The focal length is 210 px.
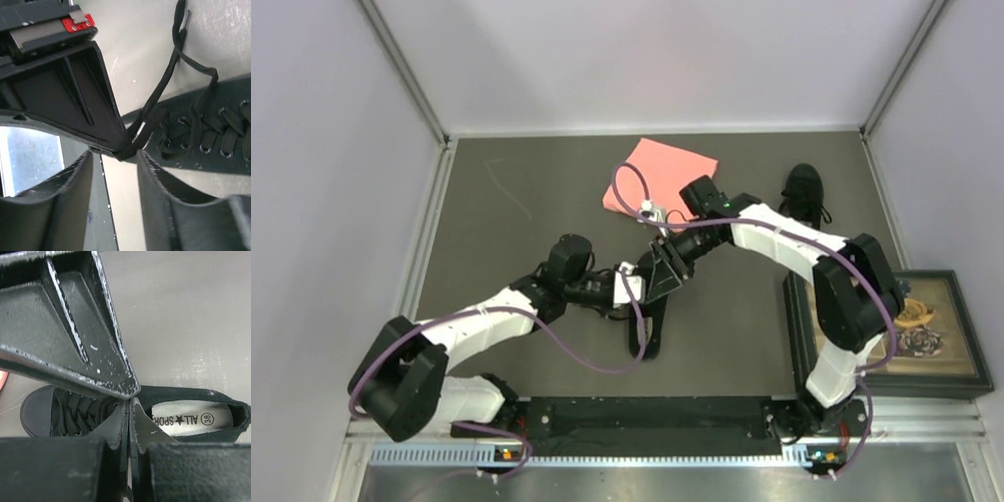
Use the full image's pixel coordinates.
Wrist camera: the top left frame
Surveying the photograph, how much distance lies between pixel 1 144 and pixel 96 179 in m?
0.517

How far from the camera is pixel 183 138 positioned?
17.5 cm

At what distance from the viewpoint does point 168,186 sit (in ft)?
0.280

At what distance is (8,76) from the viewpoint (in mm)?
99

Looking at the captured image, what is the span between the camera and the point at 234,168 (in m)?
0.168

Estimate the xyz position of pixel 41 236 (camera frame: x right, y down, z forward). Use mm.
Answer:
(-24, 31, 56)

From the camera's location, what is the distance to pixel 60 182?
0.284ft

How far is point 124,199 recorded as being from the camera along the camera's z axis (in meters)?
0.314

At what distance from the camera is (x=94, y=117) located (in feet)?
0.462

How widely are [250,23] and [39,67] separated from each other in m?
0.190

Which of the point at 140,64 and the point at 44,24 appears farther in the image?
the point at 140,64

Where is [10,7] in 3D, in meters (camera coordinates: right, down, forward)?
(-0.055, -0.056, 0.095)

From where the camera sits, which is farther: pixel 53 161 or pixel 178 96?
pixel 53 161

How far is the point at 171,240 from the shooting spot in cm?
6.4

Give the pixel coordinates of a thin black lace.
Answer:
(158,90)

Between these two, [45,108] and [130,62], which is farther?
[130,62]

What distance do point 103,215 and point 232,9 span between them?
338 mm

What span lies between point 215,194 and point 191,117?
100 mm
